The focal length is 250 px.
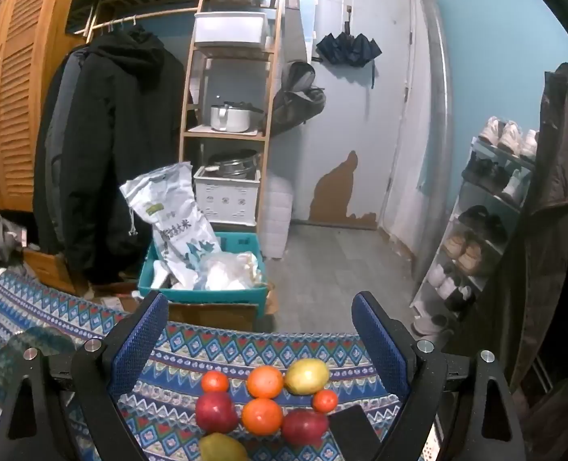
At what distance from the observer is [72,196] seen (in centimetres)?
49.7

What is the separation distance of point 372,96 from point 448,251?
1127 millimetres

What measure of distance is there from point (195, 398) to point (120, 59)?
0.898m

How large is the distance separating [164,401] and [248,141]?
3.375ft

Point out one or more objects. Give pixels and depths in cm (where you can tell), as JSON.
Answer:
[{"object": "shoe rack", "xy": [481, 217]}, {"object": "yellow-green mango", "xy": [224, 453]}, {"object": "patterned cloth", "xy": [199, 353], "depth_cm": 41.8}, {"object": "small tangerine", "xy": [214, 382], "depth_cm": 34.5}, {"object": "wooden shelf", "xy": [227, 136], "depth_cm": 76.8}, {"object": "white rice bag", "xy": [175, 217], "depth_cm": 68.2}]

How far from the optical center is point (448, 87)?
103.2 centimetres

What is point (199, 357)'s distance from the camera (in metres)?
0.412

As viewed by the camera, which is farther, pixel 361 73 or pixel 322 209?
pixel 322 209

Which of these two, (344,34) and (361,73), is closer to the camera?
(344,34)

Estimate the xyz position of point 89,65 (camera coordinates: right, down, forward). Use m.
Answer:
(-0.546, -0.483, 0.430)

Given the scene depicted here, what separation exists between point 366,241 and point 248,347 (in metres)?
1.463

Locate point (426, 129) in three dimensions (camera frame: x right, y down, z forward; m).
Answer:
(0.972, -0.668, 1.380)

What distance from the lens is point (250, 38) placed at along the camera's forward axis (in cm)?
58.6

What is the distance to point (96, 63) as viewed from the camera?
17.30 inches

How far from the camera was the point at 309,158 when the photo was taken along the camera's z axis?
1.625 meters

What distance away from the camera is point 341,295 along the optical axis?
3.927ft

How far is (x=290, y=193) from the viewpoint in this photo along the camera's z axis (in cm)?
121.7

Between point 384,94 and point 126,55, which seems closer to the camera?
point 126,55
